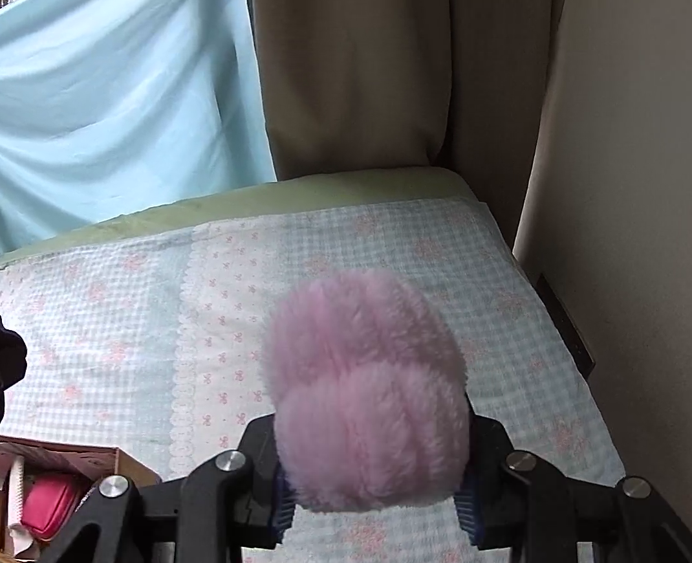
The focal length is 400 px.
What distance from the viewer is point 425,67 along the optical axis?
0.644 m

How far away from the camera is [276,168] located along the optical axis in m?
0.855

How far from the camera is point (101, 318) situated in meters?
0.604

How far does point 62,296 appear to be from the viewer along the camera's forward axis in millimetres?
650

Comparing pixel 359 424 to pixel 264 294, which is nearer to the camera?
pixel 359 424

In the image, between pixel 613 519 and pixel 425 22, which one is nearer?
pixel 613 519

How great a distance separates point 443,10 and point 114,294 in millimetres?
784

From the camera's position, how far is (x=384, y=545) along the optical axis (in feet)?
1.159

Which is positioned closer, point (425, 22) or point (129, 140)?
point (425, 22)

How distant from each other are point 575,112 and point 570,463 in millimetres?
574

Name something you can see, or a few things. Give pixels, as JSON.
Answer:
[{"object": "window curtain", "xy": [67, 101]}]

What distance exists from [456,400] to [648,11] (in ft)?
1.971

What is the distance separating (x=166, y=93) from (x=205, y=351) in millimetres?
676

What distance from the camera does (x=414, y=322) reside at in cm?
8.6

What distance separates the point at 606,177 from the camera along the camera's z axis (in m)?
0.534

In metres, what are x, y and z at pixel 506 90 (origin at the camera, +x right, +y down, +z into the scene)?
(0.308, -0.376, 0.665)

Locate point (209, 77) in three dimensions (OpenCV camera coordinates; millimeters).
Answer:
(-336, -492, 832)

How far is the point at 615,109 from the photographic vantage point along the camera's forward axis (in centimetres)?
46.8
